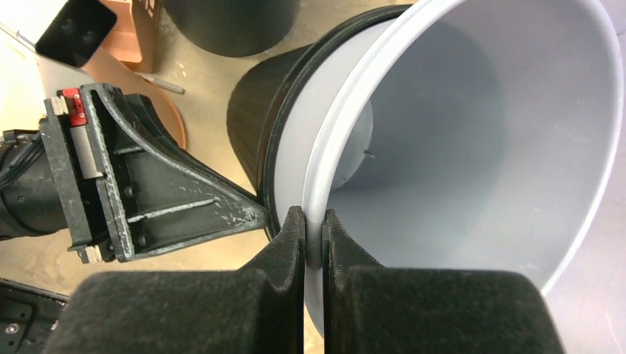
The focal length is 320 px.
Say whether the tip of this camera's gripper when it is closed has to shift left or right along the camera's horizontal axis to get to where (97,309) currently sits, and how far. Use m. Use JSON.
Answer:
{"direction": "left", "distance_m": 0.021}

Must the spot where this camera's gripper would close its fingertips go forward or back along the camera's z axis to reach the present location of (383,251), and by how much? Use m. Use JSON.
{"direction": "forward", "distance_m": 0.072}

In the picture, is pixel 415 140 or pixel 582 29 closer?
pixel 582 29

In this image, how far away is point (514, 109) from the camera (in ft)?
0.661

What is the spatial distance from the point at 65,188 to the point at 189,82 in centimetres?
38.0

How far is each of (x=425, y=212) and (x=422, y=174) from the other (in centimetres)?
2.9

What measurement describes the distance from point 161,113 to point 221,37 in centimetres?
13.9

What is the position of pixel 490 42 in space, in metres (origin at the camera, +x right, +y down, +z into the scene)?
(0.093, -0.076, 0.172)

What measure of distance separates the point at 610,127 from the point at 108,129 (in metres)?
0.285

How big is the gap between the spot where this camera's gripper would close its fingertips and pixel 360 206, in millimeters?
108

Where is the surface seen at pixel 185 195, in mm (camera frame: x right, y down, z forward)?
(-83, 9, 198)

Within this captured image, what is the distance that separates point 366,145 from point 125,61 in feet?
1.301

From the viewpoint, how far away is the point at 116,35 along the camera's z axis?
1.593 ft

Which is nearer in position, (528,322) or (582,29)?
(528,322)

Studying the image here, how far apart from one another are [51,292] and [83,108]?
1.489 ft

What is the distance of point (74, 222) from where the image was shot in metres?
0.170

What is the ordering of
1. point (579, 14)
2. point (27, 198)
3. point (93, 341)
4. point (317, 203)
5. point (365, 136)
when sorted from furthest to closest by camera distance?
point (365, 136)
point (27, 198)
point (579, 14)
point (317, 203)
point (93, 341)

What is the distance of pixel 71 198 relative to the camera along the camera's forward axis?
16.8cm

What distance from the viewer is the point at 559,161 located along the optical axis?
19.9cm

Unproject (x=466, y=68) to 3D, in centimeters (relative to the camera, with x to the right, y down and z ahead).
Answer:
(8.9, -6.8, 19.2)

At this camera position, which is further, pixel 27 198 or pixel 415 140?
pixel 415 140

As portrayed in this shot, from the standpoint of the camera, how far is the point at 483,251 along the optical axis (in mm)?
213

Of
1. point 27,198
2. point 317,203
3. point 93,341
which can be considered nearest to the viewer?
point 93,341

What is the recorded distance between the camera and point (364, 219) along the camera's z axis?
0.242 m

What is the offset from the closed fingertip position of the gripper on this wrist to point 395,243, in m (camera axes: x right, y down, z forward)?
(0.055, 0.028, 0.076)

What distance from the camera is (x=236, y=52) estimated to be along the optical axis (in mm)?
500

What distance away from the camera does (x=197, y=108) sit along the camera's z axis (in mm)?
505
